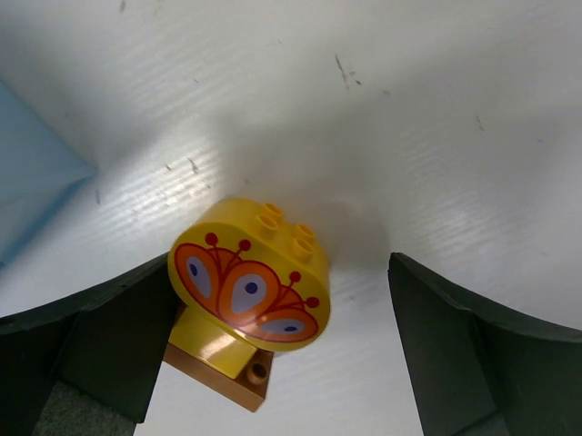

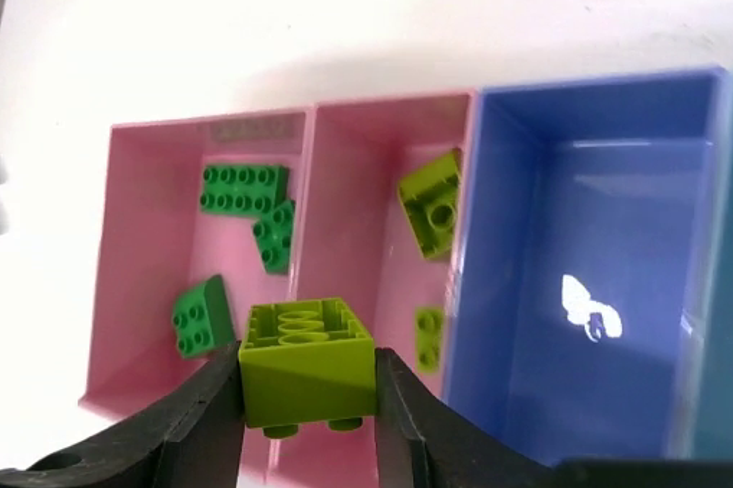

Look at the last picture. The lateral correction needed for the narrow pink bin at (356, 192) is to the right.
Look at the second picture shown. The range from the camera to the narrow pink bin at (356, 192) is 27cm.
